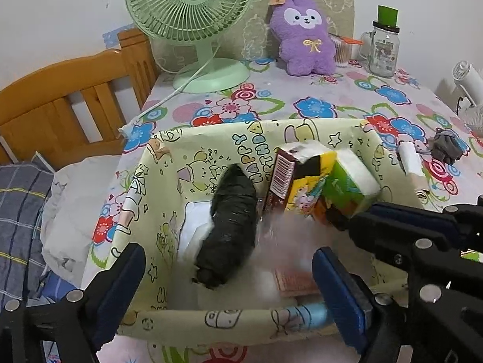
[request] need width of the black plastic bag @ 227,246
(Unit: cm)
[reply] 3.2
[request] Can you tell how far the purple plush toy is from the camera in cm?
[reply] 45.8
[request] What's the length of the vector from the yellow printed fabric basket @ 181,166 to the purple plush toy @ 306,48 in cm?
[reply] 42.3
